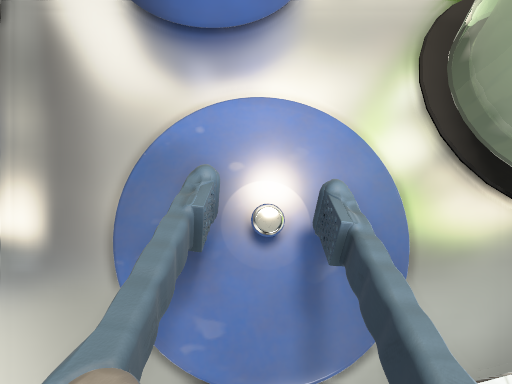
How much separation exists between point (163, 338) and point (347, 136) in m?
0.18

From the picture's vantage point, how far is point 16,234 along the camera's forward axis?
214 millimetres

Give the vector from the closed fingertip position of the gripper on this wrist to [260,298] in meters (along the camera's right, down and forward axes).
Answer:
(-0.004, 0.062, 0.019)

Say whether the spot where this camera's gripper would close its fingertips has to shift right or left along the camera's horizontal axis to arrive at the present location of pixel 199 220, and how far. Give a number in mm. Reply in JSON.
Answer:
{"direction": "left", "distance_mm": 32}

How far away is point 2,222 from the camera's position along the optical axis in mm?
215

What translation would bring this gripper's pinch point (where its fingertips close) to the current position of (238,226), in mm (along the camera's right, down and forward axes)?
(-18, 18, 31)

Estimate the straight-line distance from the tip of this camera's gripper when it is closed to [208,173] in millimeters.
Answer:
37

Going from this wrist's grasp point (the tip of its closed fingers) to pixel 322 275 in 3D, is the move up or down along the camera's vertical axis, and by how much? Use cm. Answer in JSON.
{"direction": "down", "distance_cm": 4.9}

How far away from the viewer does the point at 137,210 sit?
8.16 inches

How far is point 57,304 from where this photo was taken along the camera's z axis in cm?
20.3

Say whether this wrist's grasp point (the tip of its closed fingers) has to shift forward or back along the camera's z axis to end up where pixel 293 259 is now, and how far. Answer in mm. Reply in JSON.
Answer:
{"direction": "forward", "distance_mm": 27}

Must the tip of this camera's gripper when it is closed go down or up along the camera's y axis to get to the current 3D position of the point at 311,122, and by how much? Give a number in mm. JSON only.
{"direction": "up", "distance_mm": 56}

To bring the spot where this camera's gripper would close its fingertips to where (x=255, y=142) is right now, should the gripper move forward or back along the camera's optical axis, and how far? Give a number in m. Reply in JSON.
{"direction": "forward", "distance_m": 0.050}

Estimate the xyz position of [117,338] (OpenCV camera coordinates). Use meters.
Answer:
(-0.034, 0.036, 0.078)

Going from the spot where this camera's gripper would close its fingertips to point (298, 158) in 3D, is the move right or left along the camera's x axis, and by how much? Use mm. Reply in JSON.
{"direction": "right", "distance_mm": 24}

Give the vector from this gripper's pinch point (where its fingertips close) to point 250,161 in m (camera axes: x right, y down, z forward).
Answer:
(-0.011, -0.026, 0.045)

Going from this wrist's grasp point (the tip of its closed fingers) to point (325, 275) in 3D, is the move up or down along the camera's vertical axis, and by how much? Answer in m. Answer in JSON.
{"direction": "down", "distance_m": 0.049}

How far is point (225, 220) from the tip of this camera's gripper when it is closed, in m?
0.04

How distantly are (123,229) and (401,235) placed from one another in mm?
186

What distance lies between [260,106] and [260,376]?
18.0 cm
